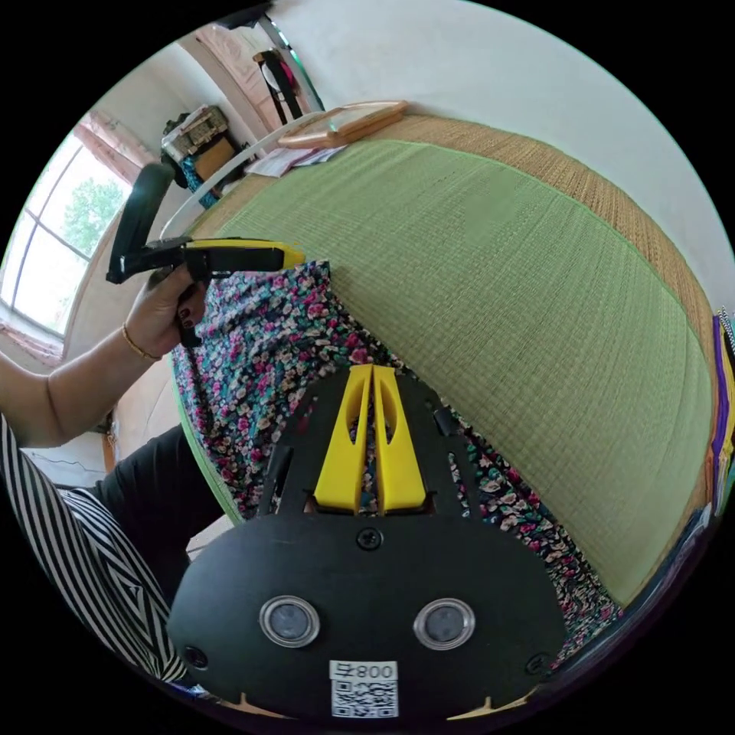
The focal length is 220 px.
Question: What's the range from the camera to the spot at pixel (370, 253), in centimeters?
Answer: 33.6 centimeters

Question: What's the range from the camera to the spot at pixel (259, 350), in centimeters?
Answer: 32.8 centimeters

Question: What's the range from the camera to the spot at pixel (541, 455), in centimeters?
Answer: 20.1 centimeters

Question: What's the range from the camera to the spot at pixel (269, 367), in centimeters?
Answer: 31.5 centimeters

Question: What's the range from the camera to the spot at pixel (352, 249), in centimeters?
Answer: 34.9 centimeters

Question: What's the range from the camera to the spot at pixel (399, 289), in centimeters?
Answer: 30.4 centimeters

